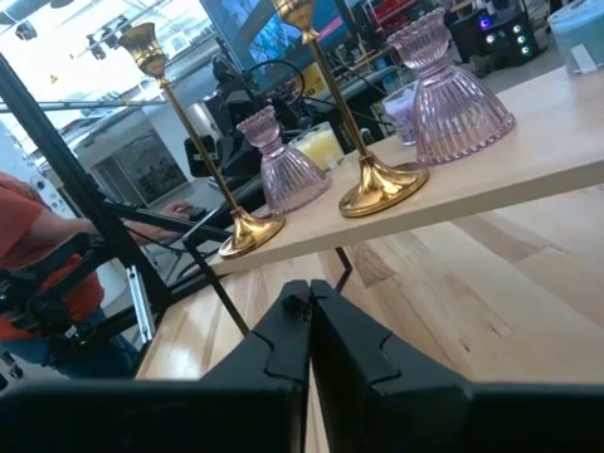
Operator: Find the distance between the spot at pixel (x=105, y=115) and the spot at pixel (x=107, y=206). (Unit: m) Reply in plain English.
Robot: It comes to 3.526 metres.
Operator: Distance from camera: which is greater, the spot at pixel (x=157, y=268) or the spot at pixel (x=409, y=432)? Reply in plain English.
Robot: The spot at pixel (x=157, y=268).
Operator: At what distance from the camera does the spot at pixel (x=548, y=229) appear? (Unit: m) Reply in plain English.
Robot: Somewhere near 0.409 metres.
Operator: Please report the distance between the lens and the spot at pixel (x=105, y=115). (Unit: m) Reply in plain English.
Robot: That's 3.735 metres.
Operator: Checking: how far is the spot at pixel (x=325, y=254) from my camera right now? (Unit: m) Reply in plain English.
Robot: It's 0.634 metres away.
